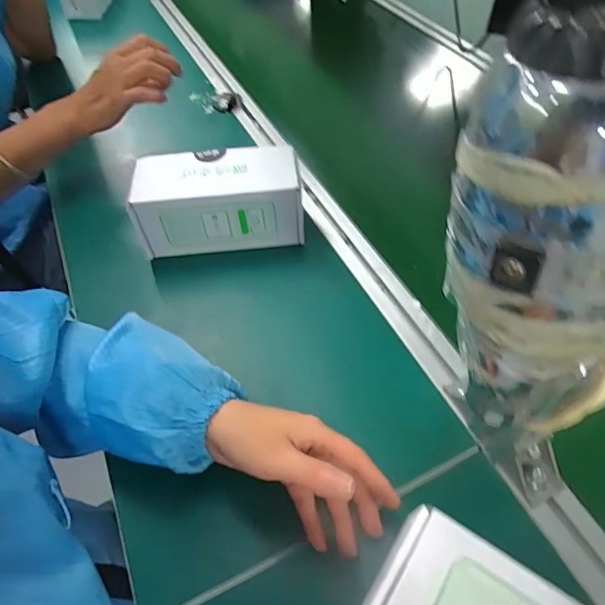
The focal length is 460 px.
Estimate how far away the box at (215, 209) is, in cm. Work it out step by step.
Opposite edges: (127, 208), (300, 191)
Actual size ≈ 20.4 cm
Apparent size = sqrt((300 - 127)^2 + (208 - 191)^2) = 174 px
Depth = focal length * actual size / apparent size = 460 * 20.4 / 174 = 53.9 cm
